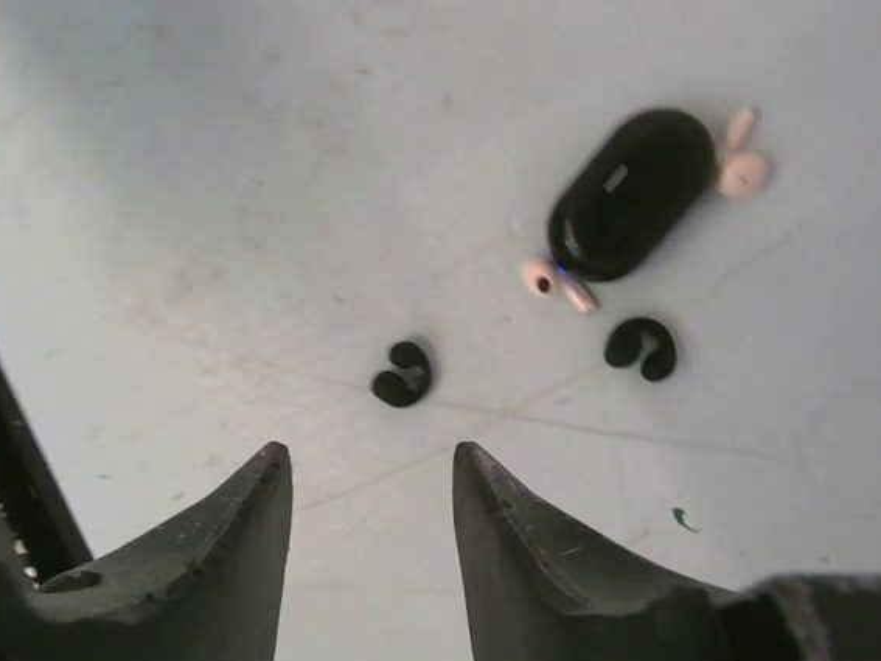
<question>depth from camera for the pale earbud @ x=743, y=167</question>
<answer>234 millimeters</answer>
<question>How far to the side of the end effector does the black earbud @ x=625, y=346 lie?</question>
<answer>95 millimeters to the right</answer>
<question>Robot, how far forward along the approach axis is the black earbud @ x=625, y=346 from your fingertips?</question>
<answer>85 millimeters</answer>
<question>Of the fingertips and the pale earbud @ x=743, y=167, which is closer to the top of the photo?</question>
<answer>the pale earbud @ x=743, y=167</answer>
